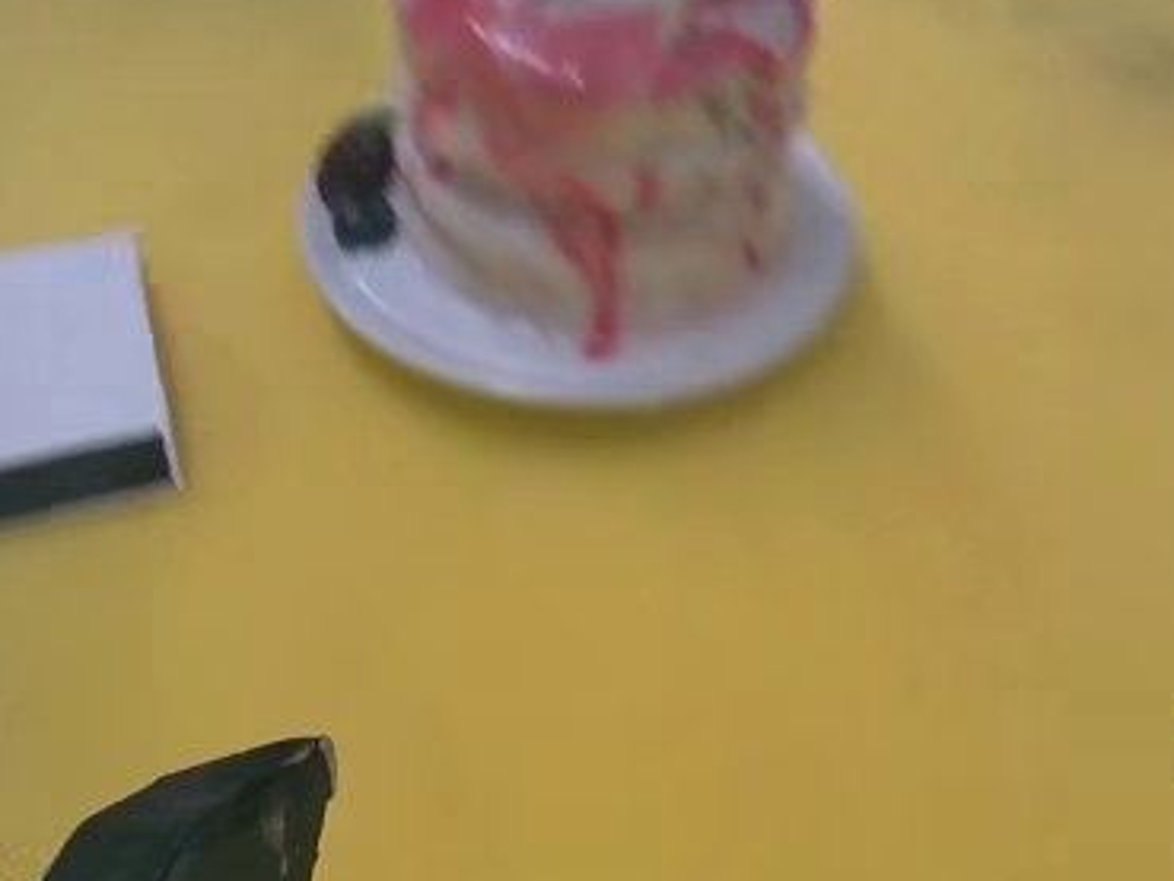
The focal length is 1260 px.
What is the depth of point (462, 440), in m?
0.254
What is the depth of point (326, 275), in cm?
25.9
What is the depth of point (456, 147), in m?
0.229
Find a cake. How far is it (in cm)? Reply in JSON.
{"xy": [602, 27], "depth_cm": 20.9}
